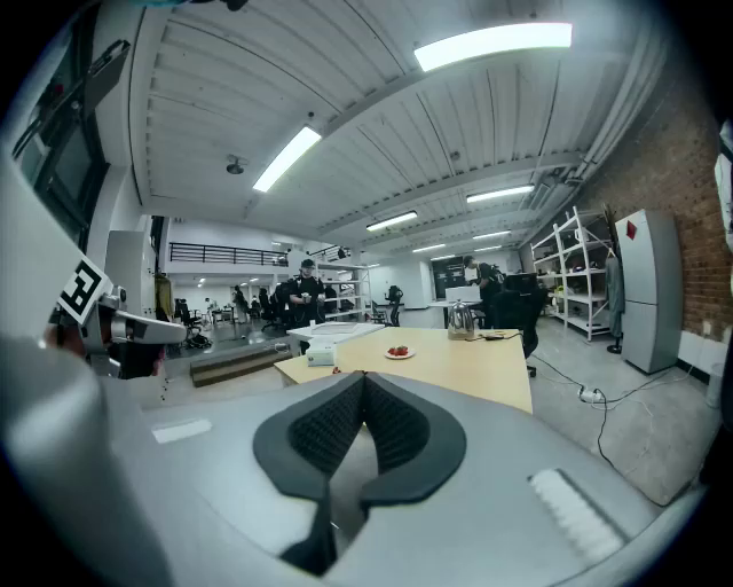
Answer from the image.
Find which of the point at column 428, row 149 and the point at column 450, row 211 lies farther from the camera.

That would be the point at column 450, row 211.

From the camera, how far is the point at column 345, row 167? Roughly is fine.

It's about 2.2m away.

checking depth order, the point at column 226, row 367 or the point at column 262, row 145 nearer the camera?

The point at column 262, row 145 is nearer the lens.

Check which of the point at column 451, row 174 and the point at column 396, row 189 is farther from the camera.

Looks like the point at column 396, row 189.

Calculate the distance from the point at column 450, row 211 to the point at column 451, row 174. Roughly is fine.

Approximately 1.5m.

